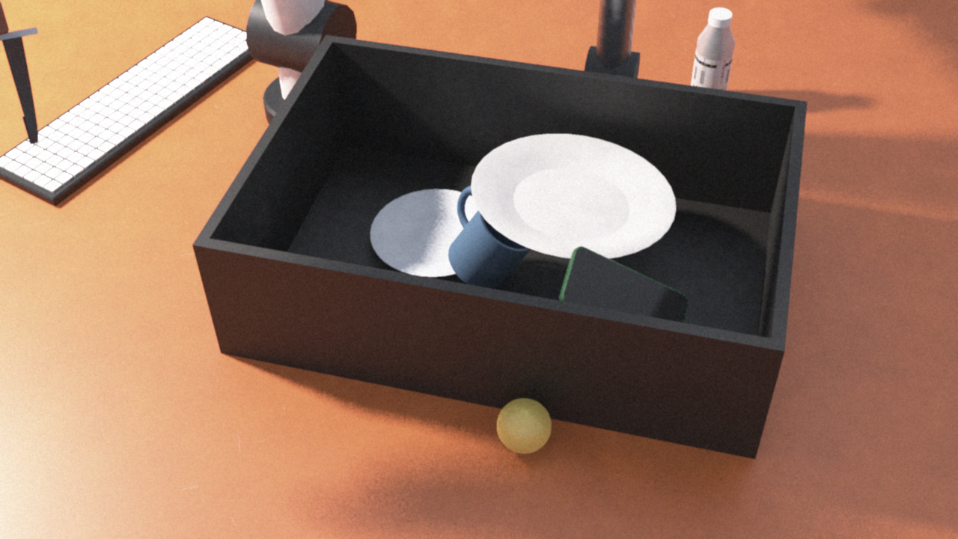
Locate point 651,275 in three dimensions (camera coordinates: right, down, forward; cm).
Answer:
(20.8, 0.7, 135.7)

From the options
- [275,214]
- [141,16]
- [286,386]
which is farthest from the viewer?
[141,16]

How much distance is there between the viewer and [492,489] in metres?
1.146

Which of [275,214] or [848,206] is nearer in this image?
[275,214]

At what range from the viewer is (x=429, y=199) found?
1.441 metres

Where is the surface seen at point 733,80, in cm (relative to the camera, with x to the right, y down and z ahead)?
(37.2, -27.6, 164.3)

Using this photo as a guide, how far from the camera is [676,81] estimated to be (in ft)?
5.393

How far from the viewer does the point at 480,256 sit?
1281mm

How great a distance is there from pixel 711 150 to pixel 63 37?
1.019m

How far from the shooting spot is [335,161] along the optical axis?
1.514 metres

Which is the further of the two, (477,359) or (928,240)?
(928,240)

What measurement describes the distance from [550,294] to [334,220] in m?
0.301

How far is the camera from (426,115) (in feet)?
4.813

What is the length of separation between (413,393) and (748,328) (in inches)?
15.41

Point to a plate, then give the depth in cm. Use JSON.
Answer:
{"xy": [420, 231], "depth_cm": 141.1}

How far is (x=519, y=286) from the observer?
1346 millimetres

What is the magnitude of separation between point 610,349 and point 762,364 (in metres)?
0.146

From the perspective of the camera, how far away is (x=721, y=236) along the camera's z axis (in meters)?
1.403

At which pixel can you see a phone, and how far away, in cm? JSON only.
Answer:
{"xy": [619, 288], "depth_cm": 120.2}
